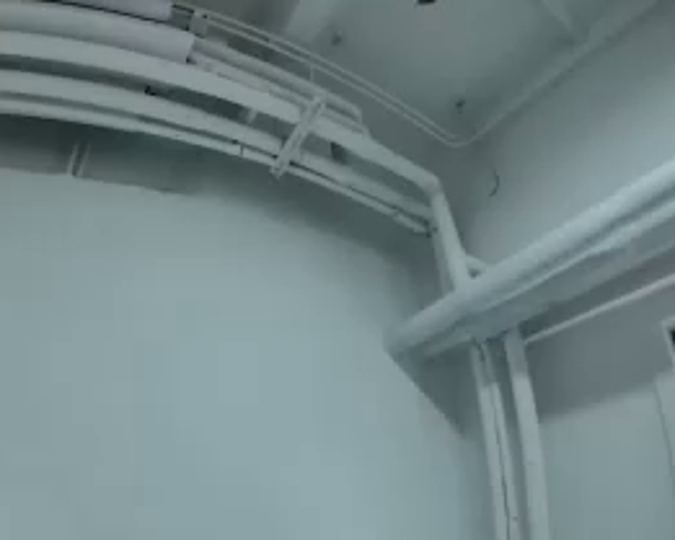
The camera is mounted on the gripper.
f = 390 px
> Taking 0.6 meters as the threshold, is the surface at 215,525 beyond it from the camera? Yes or no?
yes
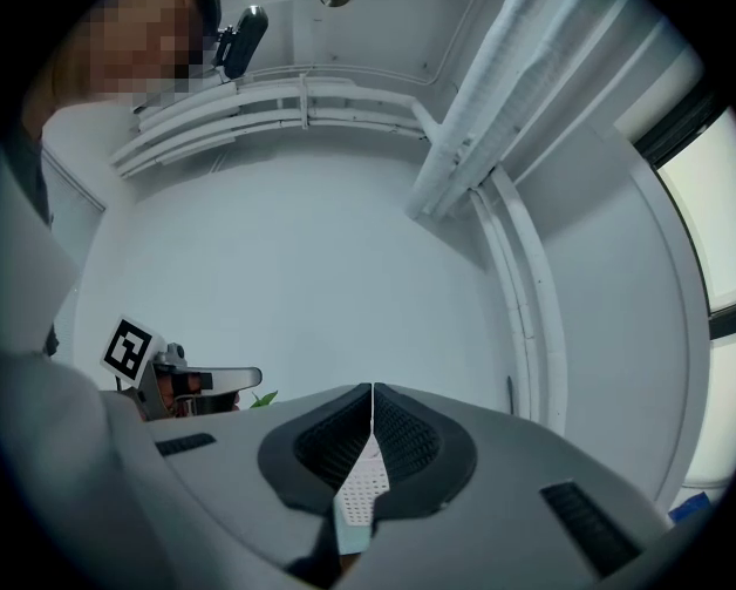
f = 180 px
> Taking 2 meters as the threshold, is the surface at 237,180 beyond it from the camera? Yes or no?
no
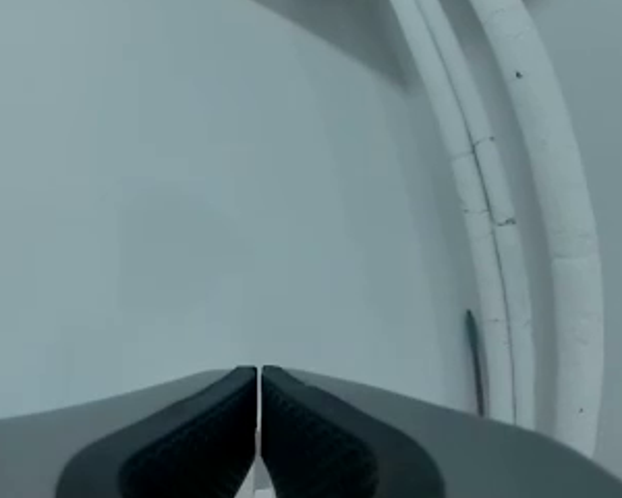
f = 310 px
> Taking 1 meter as the threshold, is the surface at 243,223 beyond it from the camera? Yes or no?
no
